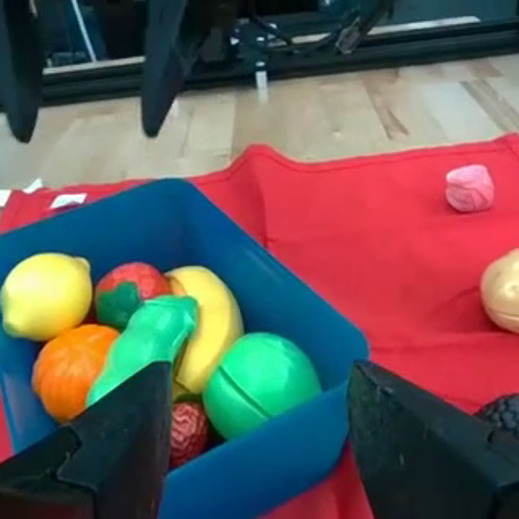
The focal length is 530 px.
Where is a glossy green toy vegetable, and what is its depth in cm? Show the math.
Pixel: (263, 381)
Opposite edges: (204, 406), (301, 354)
Apparent size = √((301 − 204)² + (406 − 354)²) = 110 px
Actual size ≈ 4.6 cm
Depth = focal length × actual size / apparent size = 530 × 4.6 / 110 = 22.2 cm
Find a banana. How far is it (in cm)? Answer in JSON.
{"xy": [195, 283], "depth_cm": 28.2}
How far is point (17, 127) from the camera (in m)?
0.24
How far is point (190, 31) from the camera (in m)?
0.23
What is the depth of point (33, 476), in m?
0.06
